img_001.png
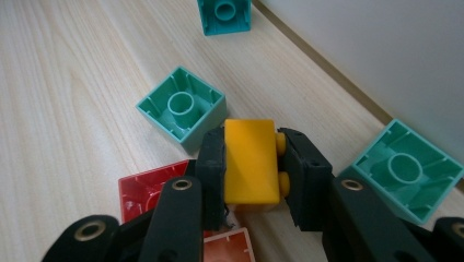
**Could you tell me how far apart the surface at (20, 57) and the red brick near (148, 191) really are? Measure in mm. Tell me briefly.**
I'd say 150 mm.

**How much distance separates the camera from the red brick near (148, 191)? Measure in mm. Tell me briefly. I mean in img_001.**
It's about 99 mm away.

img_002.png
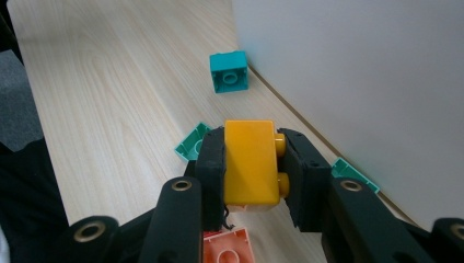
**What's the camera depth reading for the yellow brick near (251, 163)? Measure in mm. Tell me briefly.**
91 mm.

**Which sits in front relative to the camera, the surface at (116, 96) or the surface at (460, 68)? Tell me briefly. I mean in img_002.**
The nearer one is the surface at (460, 68).

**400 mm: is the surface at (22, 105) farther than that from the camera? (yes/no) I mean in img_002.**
Yes

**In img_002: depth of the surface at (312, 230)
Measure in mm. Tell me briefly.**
I'd say 79 mm.

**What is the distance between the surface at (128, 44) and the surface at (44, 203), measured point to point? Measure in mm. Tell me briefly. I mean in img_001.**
Looks like 109 mm.

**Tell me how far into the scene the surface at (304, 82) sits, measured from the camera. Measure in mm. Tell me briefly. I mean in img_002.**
Around 163 mm.

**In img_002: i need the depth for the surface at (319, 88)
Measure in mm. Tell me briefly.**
It's about 154 mm away.

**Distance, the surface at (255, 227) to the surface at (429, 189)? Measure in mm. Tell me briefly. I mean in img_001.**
About 75 mm.

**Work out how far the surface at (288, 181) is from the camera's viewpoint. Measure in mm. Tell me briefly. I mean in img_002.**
It's roughly 89 mm from the lens.

